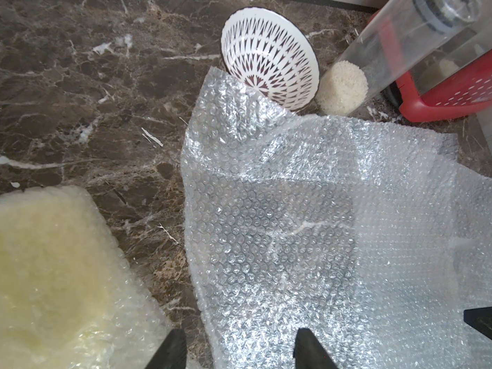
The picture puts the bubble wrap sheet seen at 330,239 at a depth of 29.1 cm.
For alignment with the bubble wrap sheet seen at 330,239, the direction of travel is right.
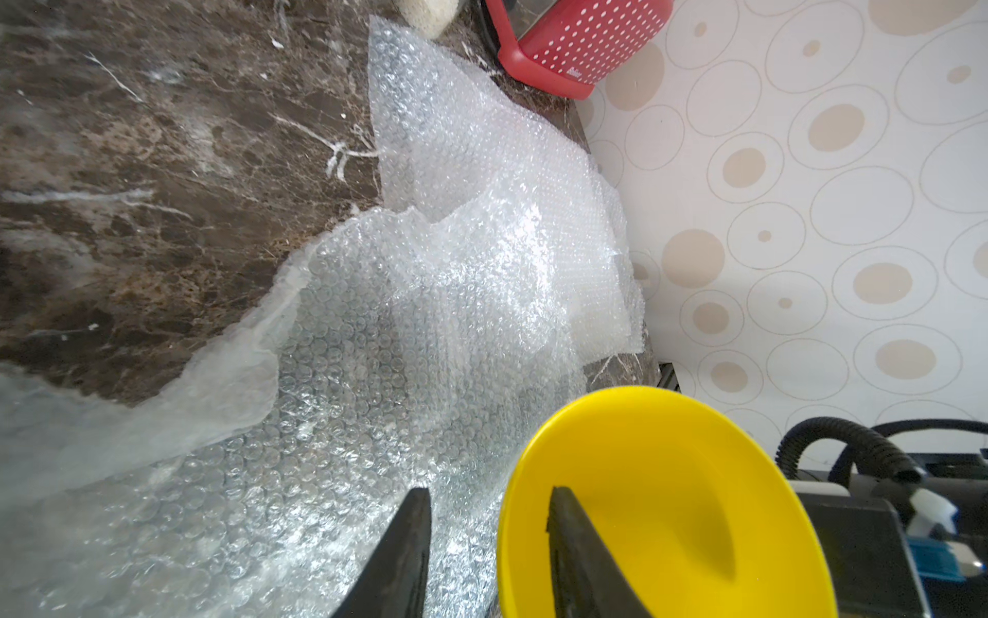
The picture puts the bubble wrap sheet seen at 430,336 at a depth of 28.3 cm.
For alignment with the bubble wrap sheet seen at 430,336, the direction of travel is left.
